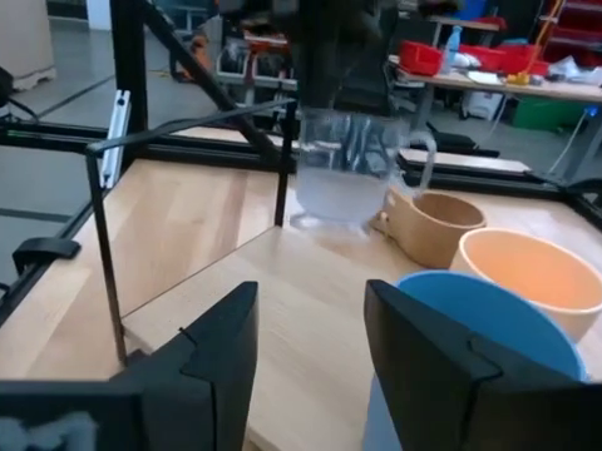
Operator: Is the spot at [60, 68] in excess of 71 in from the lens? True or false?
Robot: True
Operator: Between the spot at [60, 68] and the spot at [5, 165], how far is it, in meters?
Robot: 2.525 m
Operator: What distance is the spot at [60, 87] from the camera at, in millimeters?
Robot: 3604 mm
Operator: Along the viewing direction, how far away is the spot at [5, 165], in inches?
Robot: 89.5 in
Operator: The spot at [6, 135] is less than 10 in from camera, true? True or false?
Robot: False
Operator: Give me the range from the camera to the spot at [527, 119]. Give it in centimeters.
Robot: 408.1 cm
